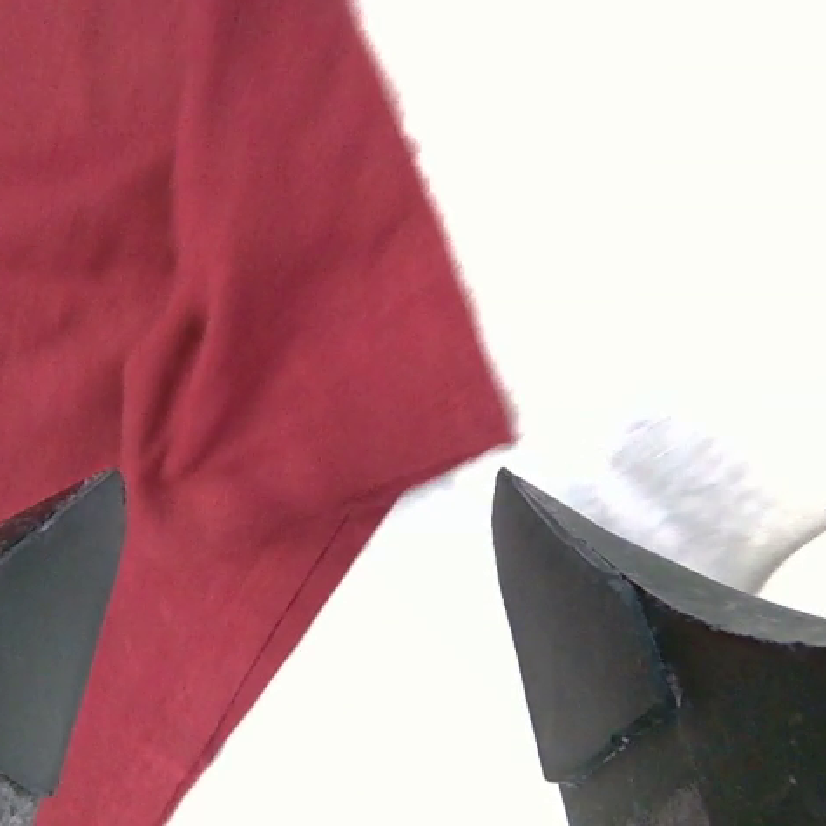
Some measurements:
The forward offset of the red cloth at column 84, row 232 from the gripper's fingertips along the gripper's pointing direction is 9.5 centimetres.
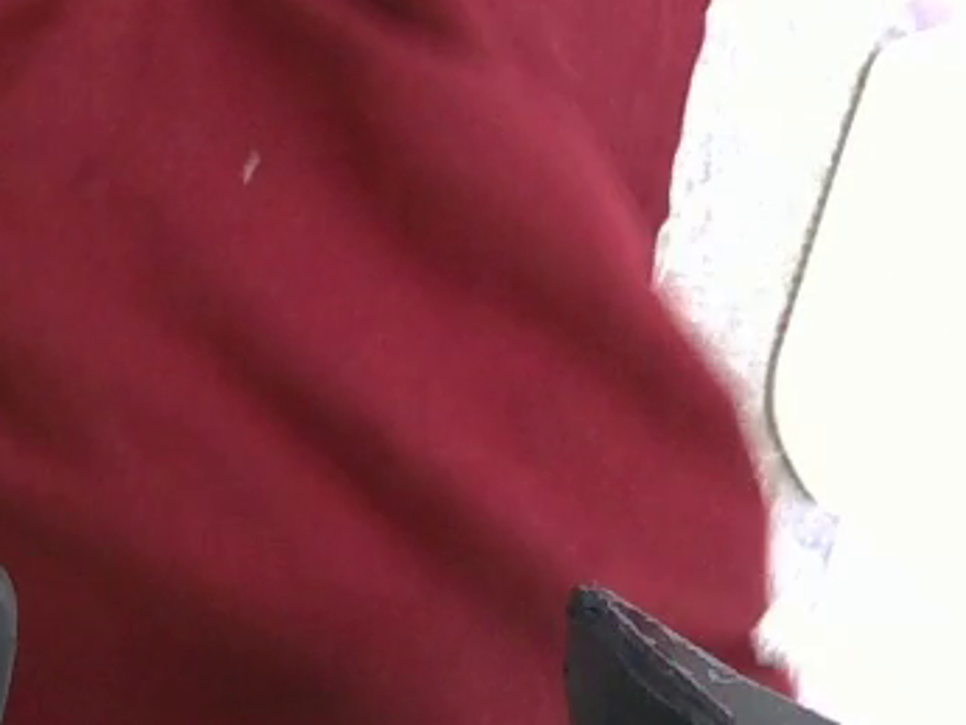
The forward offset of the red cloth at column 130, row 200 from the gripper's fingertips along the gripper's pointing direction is 16.9 centimetres.
